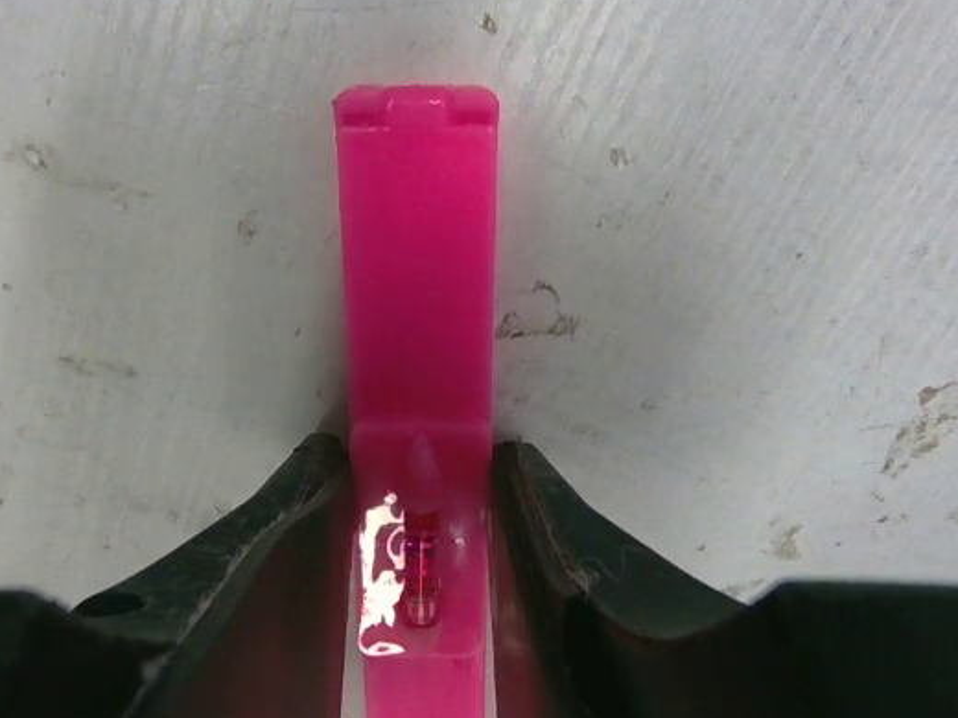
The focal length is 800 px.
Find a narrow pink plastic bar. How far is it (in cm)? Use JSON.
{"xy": [417, 131], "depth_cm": 11.6}
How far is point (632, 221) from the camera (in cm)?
13.6
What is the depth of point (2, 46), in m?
0.123
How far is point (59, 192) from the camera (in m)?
0.132
